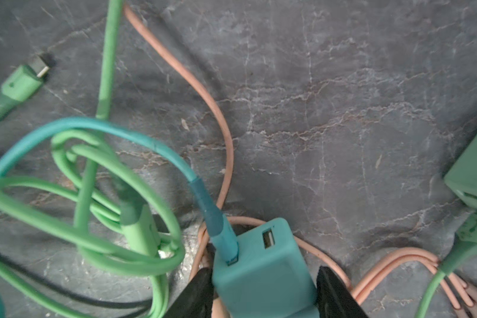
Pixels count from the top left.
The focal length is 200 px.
The gap between the jaw tips and the teal charger is about 9 millimeters.
